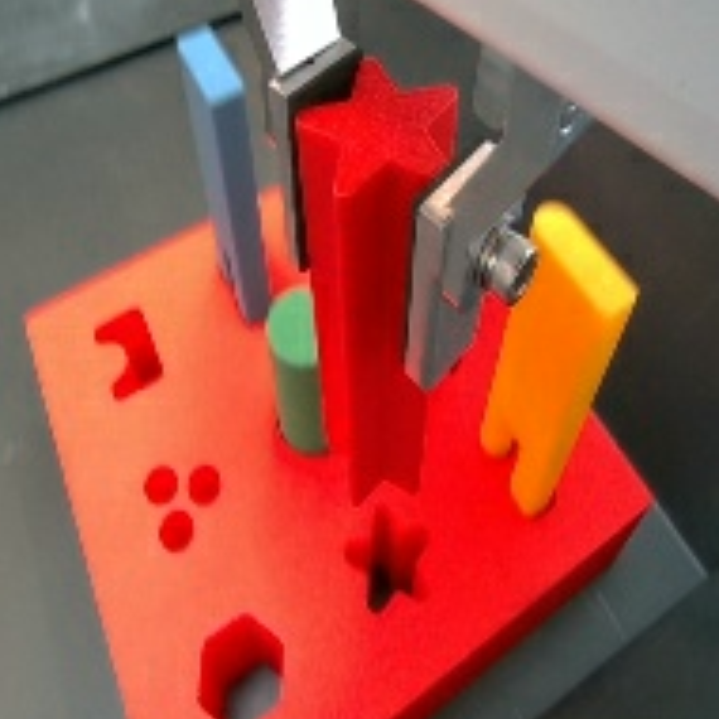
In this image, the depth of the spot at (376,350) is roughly 6 inches.
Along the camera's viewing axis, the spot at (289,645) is 9 inches out.
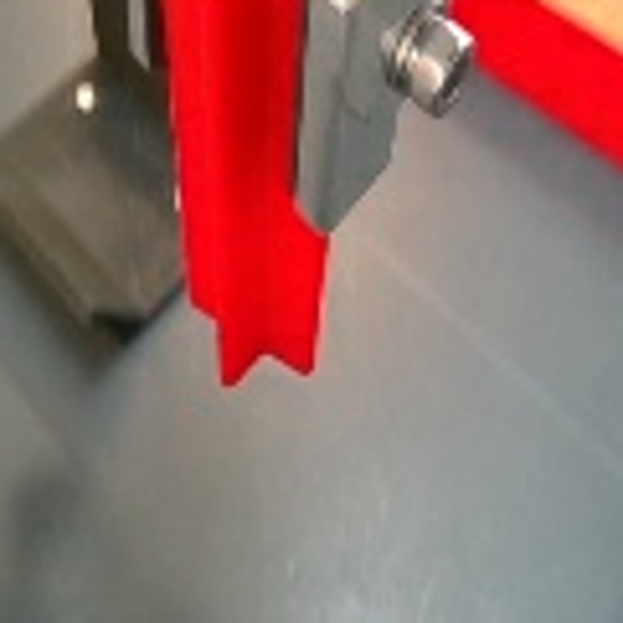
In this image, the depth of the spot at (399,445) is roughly 14 inches.
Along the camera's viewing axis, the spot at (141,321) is 14 inches out.
